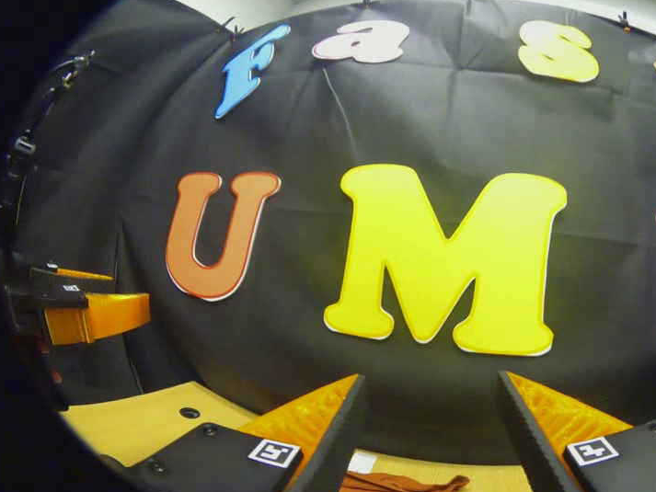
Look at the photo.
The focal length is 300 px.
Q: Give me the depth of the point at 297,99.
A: Roughly 64.9 centimetres.
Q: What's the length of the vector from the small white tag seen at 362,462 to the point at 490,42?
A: Roughly 115.4 centimetres.
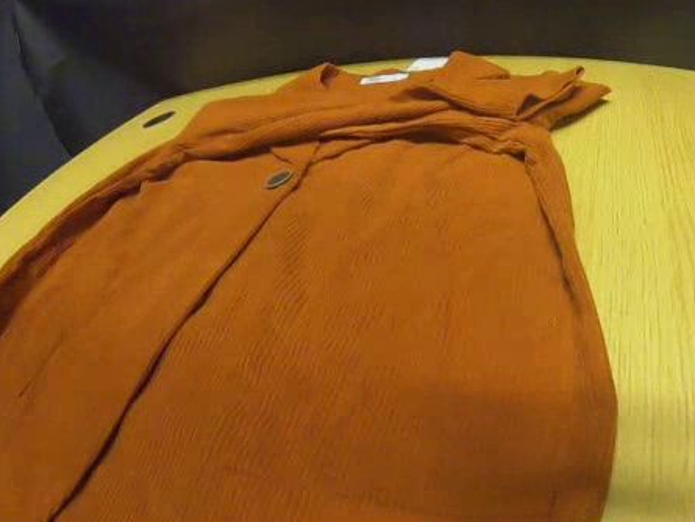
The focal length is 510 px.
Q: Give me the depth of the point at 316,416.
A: Roughly 20.5 centimetres.
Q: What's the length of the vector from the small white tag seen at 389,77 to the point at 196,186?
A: Roughly 33.3 centimetres.
